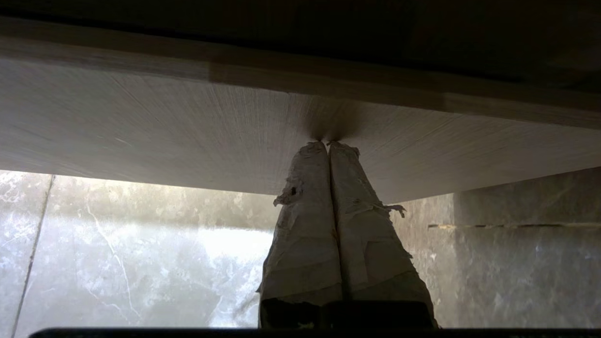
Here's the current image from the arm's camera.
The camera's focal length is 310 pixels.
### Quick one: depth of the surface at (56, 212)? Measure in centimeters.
Its depth is about 50.5 centimeters.

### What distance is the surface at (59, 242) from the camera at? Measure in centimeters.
49.7 centimeters, roughly.

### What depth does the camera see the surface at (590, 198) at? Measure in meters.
Depth: 0.193 meters.

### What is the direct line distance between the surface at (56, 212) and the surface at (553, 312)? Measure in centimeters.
Looks like 64.3 centimeters.

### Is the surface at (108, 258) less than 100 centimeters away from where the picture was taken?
Yes.

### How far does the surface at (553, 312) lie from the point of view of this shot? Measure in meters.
The depth is 0.213 meters.

